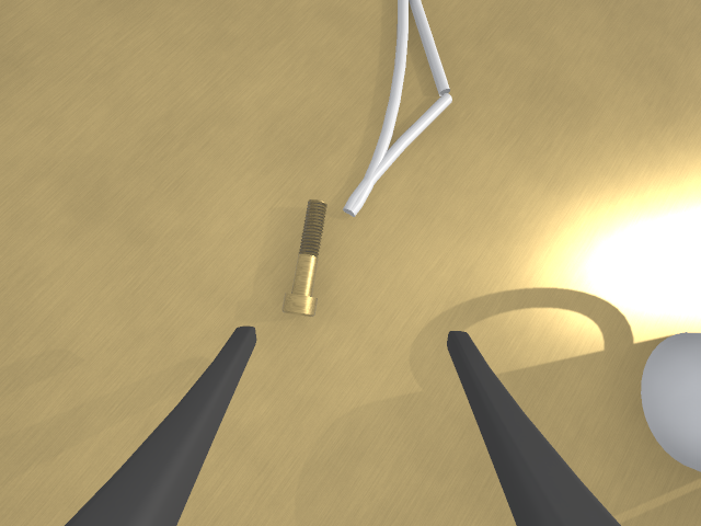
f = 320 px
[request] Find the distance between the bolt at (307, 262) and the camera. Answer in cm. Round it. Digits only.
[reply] 15
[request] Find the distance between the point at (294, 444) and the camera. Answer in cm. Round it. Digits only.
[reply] 15
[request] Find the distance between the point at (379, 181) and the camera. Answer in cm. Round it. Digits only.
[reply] 17
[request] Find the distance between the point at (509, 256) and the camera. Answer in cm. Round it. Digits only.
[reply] 17
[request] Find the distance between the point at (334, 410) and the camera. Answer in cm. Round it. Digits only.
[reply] 15
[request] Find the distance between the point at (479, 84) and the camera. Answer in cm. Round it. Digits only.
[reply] 19
